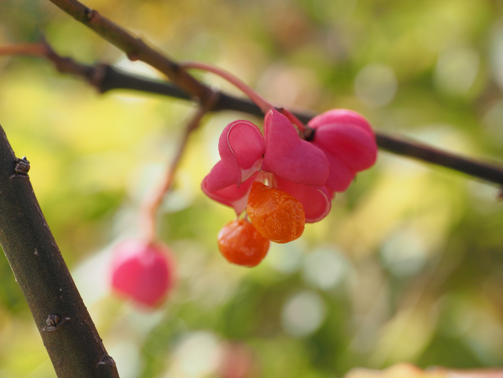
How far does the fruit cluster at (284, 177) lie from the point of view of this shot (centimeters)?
6.3 centimeters

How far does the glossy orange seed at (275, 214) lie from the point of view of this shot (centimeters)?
6.4 centimeters

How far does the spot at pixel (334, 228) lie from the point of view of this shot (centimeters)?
14.6 centimeters

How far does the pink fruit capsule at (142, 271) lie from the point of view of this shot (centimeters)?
10.6 centimeters

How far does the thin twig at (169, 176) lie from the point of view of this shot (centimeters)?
9.1 centimeters

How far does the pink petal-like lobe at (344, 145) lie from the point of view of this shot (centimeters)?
7.2 centimeters

